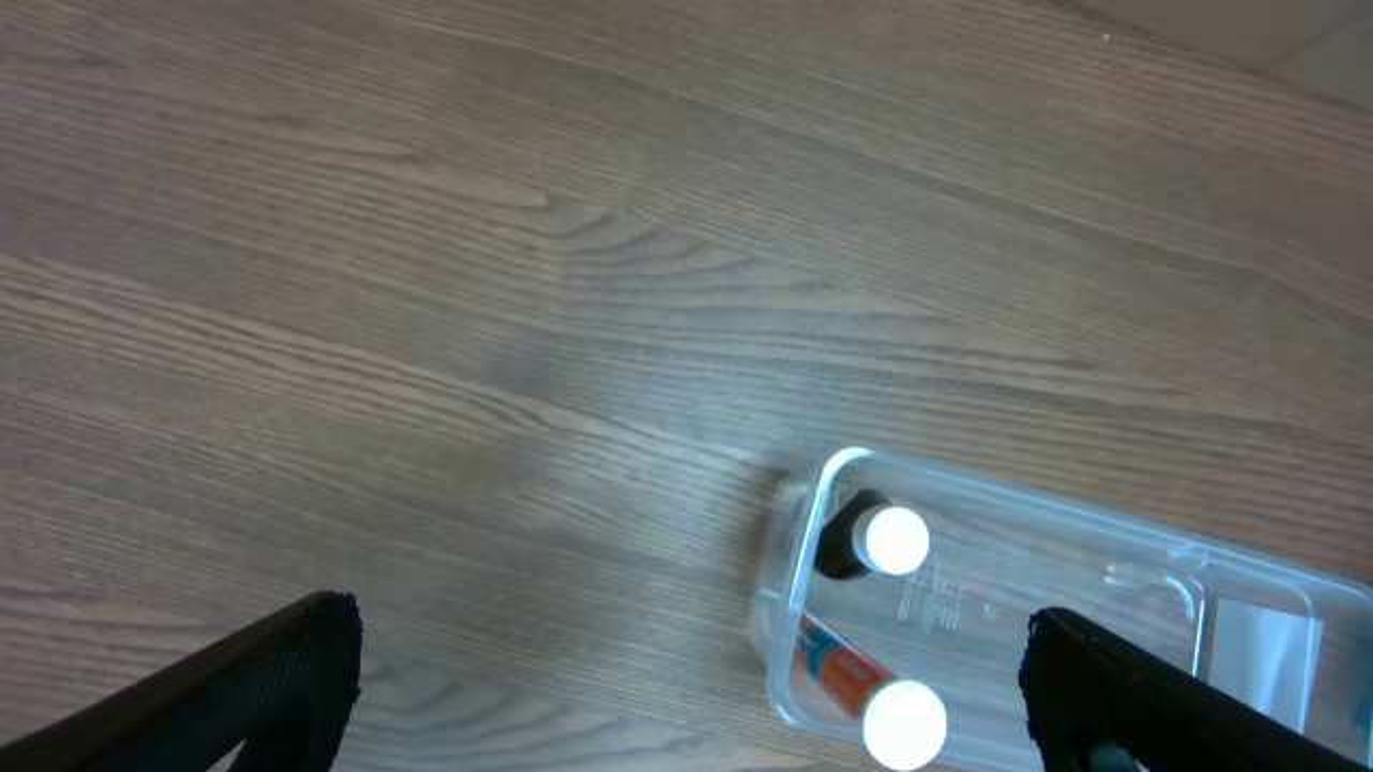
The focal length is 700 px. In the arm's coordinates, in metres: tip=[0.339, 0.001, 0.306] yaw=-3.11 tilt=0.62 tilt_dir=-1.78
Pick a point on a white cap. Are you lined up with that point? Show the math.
White cap: at (904, 715)
Spot straight below the gripper: (596, 521)
Offset right in the image ≈ 0.116 m
Offset up in the image ≈ -0.069 m
Image right, in the arm's axes = (cos(yaw), sin(yaw)) = (cos(-3.11), sin(-3.11)) = (-1.000, -0.032)
Image up, in the arm's axes = (-sin(yaw), cos(yaw)) = (0.032, -1.000)
Move = offset right * image right + offset up * image up = 0.116 * (-1.000, -0.032) + (-0.069) * (0.032, -1.000) = (-0.118, 0.065) m
New position = tip + move = (0.339, 0.001) + (-0.118, 0.065) = (0.221, 0.066) m
Distance to move = sqrt((-0.118)^2 + 0.065^2) = 0.135 m
Lined up (within 0.02 m)? 0.135 >= 0.02, so no
